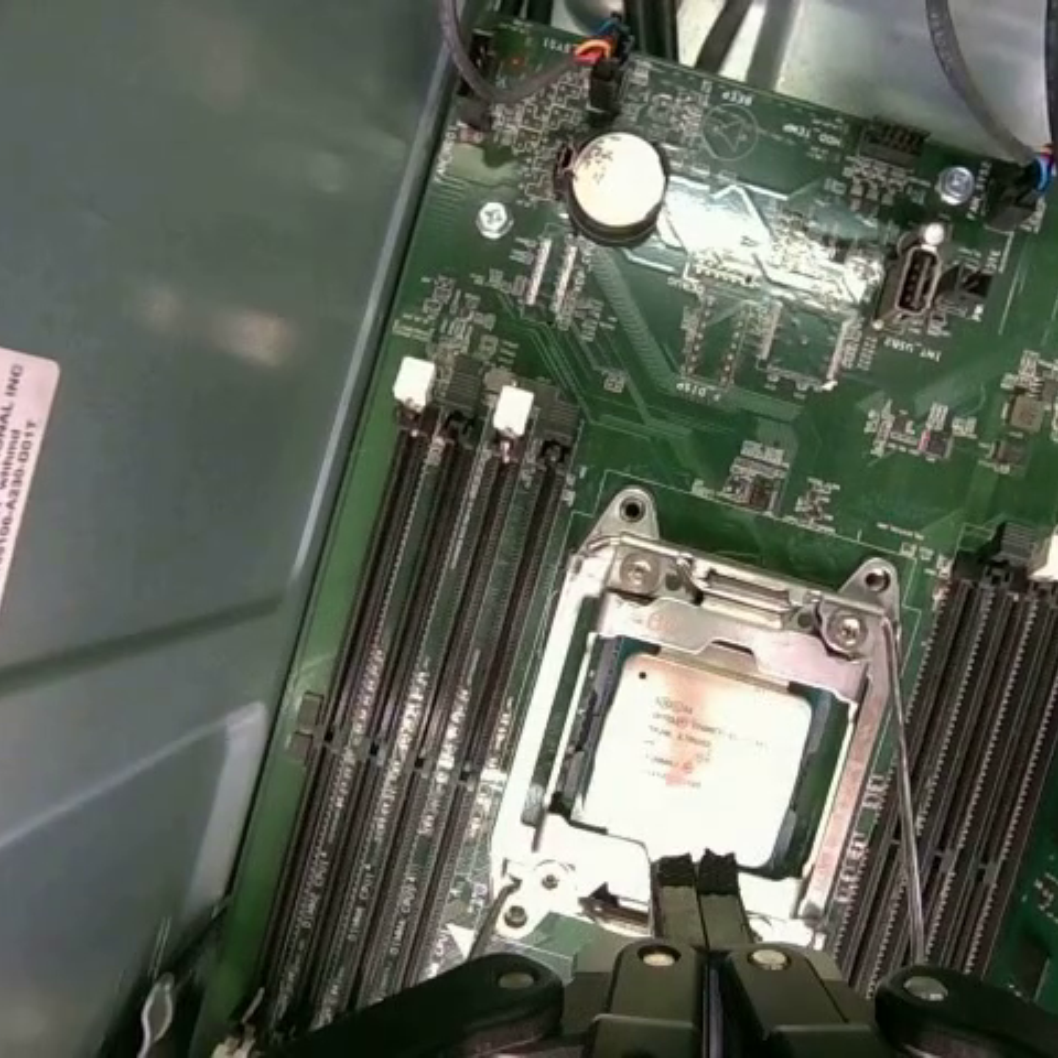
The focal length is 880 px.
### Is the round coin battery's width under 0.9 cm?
no

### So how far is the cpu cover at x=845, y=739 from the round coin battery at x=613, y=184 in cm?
Best guess: 12.9 cm.

